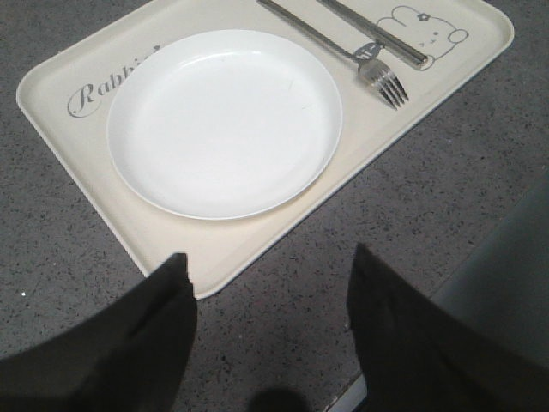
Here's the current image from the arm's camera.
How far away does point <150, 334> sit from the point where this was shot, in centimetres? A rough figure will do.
Maybe 8 cm.
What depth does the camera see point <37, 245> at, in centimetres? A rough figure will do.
31 cm, roughly.
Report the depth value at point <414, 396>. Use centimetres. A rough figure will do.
Estimated at 8 cm.
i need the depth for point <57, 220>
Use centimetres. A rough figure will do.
About 32 cm.
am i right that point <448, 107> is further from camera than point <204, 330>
Yes
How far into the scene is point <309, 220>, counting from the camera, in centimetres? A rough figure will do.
Around 31 cm.
